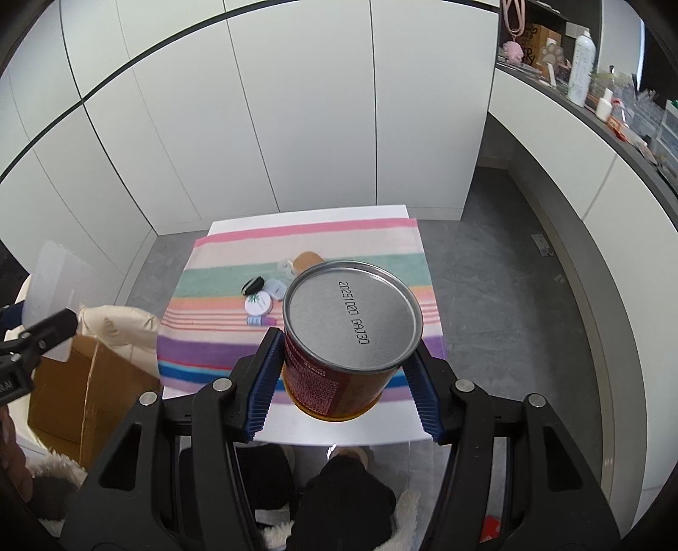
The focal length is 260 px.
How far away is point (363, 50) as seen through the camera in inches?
25.14

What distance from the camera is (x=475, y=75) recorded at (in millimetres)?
650

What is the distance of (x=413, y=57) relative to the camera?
64.0 cm

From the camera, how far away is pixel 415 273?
21.18 inches

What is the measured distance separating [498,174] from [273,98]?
1.503 m

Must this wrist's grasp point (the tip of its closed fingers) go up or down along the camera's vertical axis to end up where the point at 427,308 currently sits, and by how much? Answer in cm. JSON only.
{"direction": "down", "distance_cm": 4.2}

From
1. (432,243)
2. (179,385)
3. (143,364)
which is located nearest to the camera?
(179,385)

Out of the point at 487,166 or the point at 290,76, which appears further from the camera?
the point at 487,166

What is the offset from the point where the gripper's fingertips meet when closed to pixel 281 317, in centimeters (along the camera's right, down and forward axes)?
(-11.8, 6.2, 37.4)

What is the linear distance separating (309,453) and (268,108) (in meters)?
1.229

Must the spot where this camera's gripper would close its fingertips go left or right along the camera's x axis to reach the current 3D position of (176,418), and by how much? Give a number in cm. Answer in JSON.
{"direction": "left", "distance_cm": 5.2}

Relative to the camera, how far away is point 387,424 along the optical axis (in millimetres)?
368

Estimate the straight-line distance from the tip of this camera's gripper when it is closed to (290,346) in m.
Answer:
0.042

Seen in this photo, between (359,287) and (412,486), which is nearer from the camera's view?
(359,287)

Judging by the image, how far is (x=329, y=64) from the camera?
2.253 feet

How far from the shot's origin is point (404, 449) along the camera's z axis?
69.2 centimetres

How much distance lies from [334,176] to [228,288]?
2.381 ft

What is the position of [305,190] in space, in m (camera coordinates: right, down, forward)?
(-0.158, -0.352, 1.149)

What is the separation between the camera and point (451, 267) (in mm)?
1085

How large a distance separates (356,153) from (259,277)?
70.1 cm

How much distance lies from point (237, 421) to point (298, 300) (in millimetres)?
52

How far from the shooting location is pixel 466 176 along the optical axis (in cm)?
102.9

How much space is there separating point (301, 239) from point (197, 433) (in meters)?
0.587

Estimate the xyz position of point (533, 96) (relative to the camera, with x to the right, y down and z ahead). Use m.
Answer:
(0.547, -0.487, 0.462)

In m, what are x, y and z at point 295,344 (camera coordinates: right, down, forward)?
(-0.016, 0.027, 0.088)

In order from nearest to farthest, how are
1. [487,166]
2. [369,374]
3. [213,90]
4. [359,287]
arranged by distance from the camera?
1. [369,374]
2. [359,287]
3. [213,90]
4. [487,166]

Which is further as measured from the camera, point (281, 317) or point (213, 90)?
point (213, 90)
